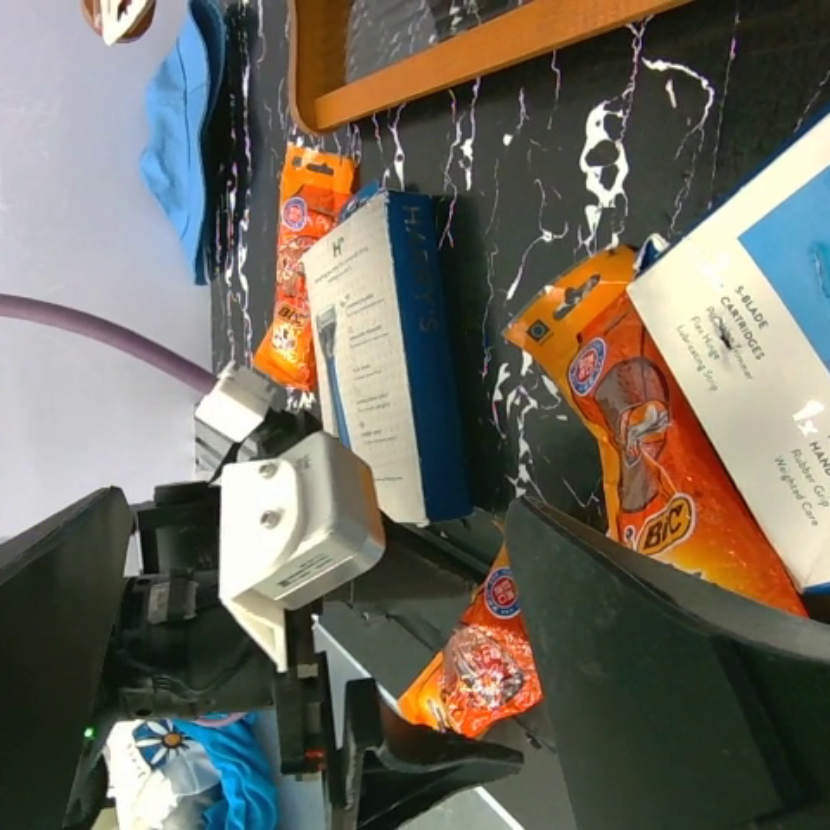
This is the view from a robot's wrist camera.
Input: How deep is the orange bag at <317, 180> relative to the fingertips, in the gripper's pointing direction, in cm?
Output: 37 centimetres.
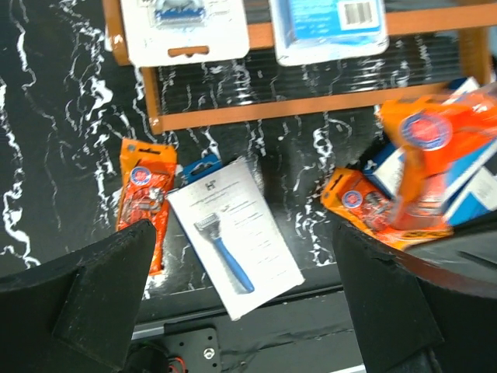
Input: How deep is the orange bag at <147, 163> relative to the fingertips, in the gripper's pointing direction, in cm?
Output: 20 centimetres.
